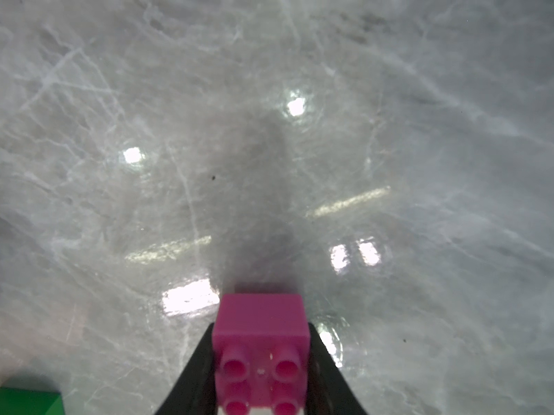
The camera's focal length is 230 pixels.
What is the depth value of the pink brick @ (260, 322), in centimeters?
Answer: Close to 7.9 centimetres.
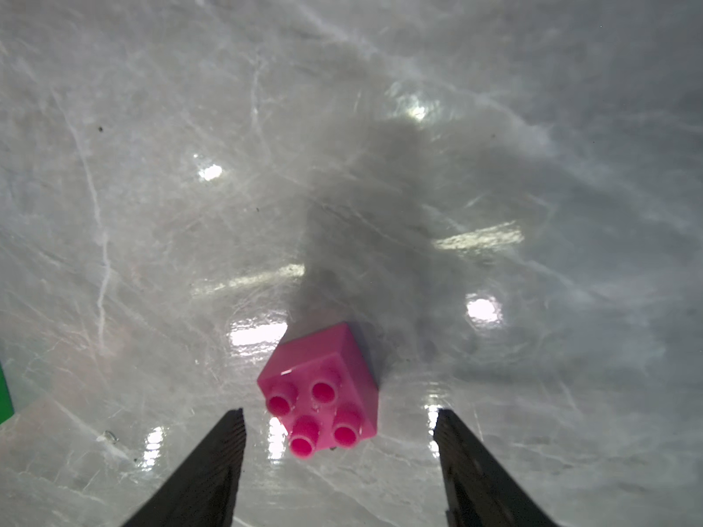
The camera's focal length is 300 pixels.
What is the depth value of the pink brick @ (320, 392), in centimeters?
Answer: Close to 9.3 centimetres.
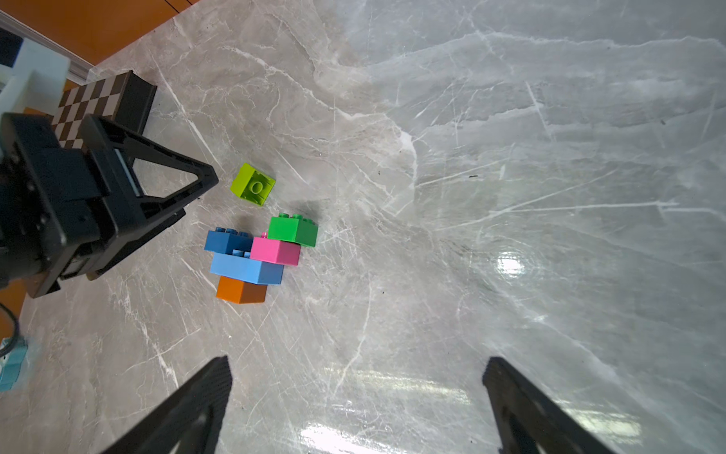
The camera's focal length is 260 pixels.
What is the depth value of the spot at pixel (417, 242), in centimeters?
Answer: Close to 21.6 centimetres.
